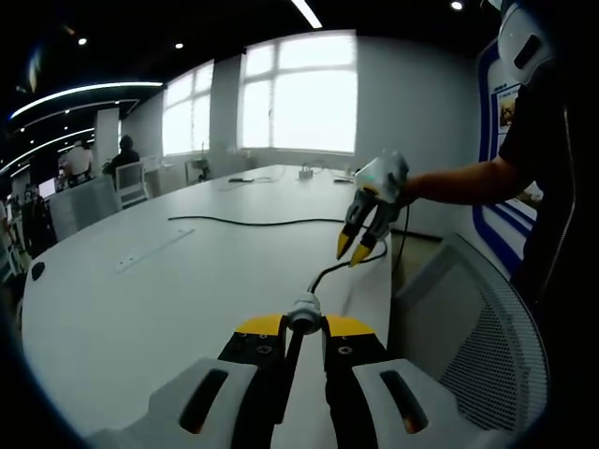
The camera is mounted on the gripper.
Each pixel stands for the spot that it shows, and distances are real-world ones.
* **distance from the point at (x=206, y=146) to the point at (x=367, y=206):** 3491mm
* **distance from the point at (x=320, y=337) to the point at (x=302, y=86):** 2761mm
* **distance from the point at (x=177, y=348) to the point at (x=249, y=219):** 505mm
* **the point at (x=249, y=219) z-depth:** 670mm
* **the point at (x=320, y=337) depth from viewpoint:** 263mm
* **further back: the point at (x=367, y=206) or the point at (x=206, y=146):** The point at (x=206, y=146)
